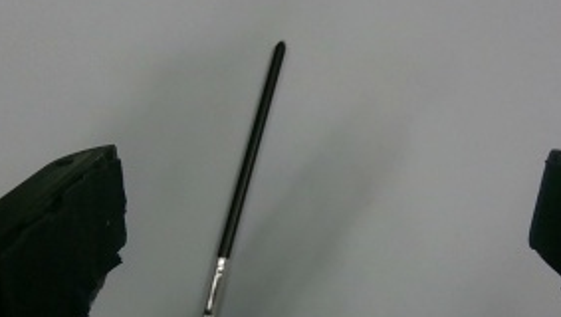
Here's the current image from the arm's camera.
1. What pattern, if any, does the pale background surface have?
None; it is plain, with soft shadows.
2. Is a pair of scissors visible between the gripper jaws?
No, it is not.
3. Next, the distance between the spot at 395,38 and the spot at 337,117. Answer in inches. Answer in JSON.
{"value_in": 2.3}
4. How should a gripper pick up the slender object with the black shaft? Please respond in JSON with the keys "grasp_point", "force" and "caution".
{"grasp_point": "middle of the black shaft", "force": "gentle but firm", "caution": "close the jaws across the shaft and avoid bending it"}
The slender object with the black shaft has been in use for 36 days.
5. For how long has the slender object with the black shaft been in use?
36 days
6. camera to the short silver ferrule located at 215,288 distance pls
Answer in inches. Answer in JSON.
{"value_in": 7.7}
